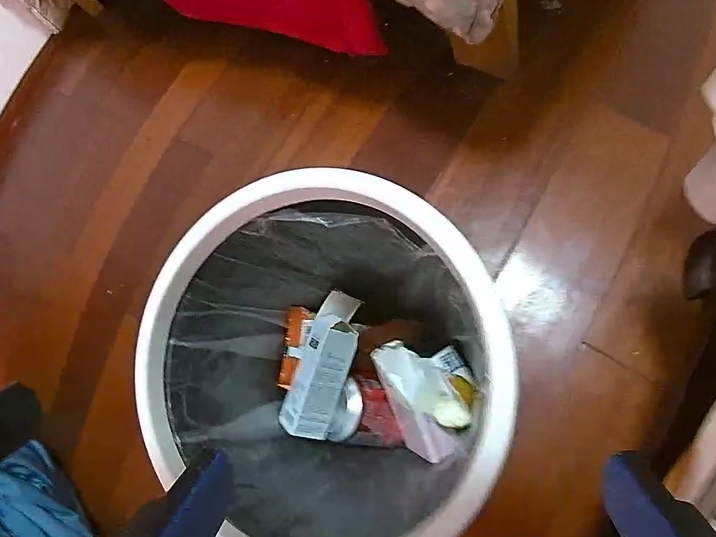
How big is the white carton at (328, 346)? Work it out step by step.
True size ≈ 13.0 cm
Endpoints: (298, 436), (346, 295)
Apparent size = √((346 − 298)² + (436 − 295)²) = 149 px
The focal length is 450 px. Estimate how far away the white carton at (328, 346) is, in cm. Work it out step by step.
Distance = focal length × true size ÷ apparent size = 450 × 13.0 ÷ 149 = 39.3 cm
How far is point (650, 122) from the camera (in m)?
0.480
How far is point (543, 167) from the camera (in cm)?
49.9
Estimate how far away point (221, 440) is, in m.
0.304
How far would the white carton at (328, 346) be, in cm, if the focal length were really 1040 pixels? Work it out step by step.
Distance = focal length × true size ÷ apparent size = 1040 × 13.0 ÷ 149 = 90.7 cm
